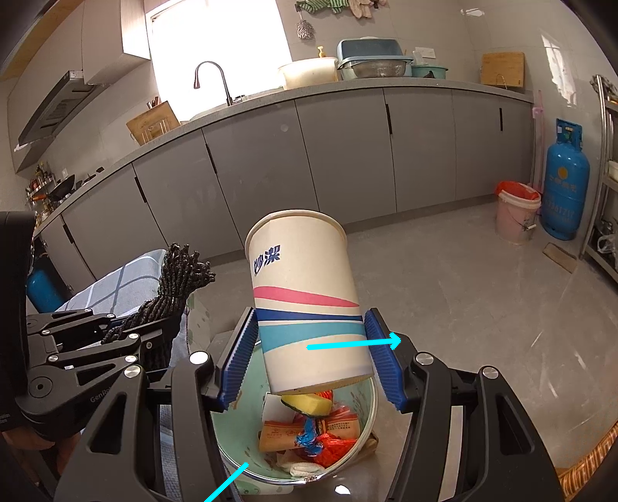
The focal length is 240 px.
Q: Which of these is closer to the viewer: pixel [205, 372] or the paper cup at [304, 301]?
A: Pixel [205, 372]
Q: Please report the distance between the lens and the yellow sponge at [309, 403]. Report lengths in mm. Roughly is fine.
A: 289 millimeters
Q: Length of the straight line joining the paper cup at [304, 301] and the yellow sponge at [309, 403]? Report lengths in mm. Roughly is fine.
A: 268 millimeters
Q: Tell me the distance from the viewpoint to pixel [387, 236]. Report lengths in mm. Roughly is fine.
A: 1176 millimeters
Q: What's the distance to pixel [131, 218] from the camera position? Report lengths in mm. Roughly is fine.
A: 1039 millimeters
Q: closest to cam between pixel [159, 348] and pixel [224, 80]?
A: Pixel [159, 348]
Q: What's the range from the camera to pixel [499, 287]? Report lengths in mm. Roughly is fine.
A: 732 millimeters
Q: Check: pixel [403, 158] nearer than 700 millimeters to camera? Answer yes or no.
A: No
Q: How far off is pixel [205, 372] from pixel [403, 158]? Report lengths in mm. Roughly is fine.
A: 1206 millimeters
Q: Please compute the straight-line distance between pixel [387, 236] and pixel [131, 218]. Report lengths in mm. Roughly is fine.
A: 1396 millimeters
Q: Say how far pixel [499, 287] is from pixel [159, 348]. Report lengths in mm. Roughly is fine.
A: 1060 millimeters
